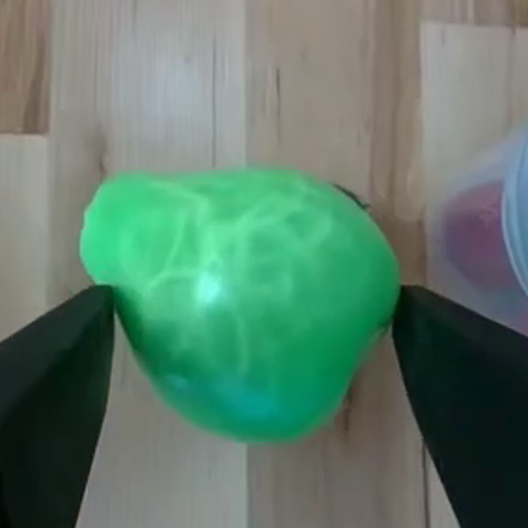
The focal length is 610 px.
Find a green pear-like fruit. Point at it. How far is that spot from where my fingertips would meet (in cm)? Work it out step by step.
Where the fingertips would meet: pixel (268, 319), depth ~ 11.0 cm
Green pear-like fruit: pixel (241, 254), depth ~ 9.5 cm
Ahead = object depth - fingertip depth = 9.5 - 11.0 = -1.5 cm
Right of the fingertips ~ -0.5 cm
Down from the fingertips ~ -1.3 cm
Distance = sqrt(ahead**2 + right**2 + down**2) = sqrt((-1.5)**2 + (-0.5)**2 + (-1.3)**2) = 2.0 cm
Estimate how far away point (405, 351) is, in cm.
10.2
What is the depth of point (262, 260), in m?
0.095
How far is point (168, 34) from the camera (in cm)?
13.5
